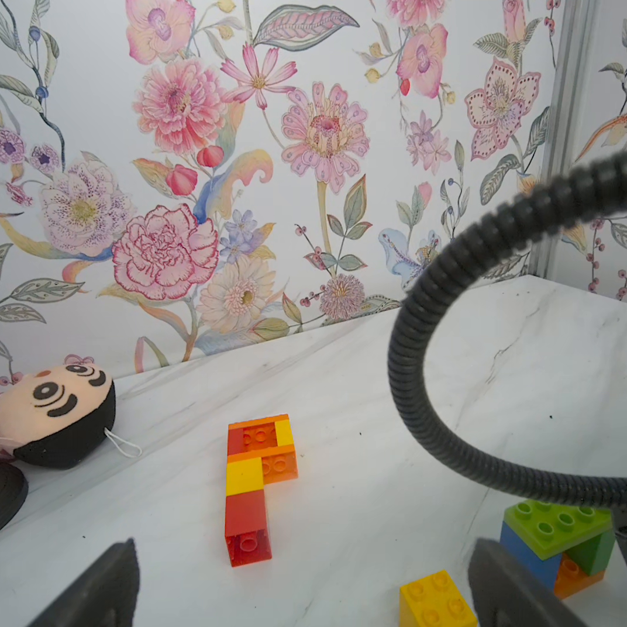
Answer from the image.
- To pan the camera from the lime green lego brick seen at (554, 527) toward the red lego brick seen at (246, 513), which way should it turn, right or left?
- Left
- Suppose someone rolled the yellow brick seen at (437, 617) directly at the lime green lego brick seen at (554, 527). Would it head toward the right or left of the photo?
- Right
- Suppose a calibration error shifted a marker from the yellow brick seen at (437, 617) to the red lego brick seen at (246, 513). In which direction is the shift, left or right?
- Left
